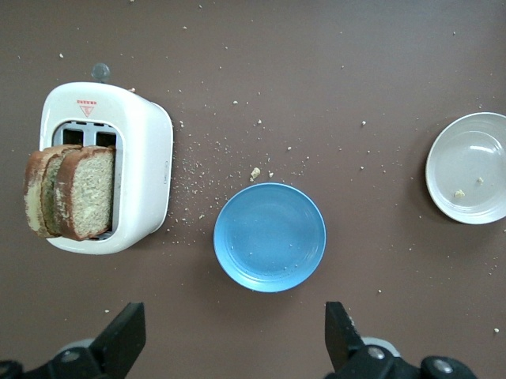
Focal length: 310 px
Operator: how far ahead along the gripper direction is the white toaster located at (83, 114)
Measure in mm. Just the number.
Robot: 224
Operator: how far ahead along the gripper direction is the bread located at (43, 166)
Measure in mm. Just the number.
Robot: 158
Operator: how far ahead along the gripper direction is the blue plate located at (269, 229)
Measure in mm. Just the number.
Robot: 390
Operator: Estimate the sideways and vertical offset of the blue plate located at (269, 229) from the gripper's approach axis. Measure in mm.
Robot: 36 right, 38 down
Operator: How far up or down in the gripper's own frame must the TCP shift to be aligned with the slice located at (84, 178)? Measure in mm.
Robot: 63 up
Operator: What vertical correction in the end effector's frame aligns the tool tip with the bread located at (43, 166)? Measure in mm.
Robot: 76 up
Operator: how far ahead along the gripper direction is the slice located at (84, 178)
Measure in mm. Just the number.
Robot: 180
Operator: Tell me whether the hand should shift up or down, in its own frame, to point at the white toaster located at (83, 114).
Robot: up
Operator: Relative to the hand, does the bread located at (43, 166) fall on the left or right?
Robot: left
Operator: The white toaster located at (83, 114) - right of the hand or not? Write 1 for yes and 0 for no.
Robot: 0
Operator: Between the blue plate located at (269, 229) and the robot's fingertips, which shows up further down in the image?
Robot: the robot's fingertips
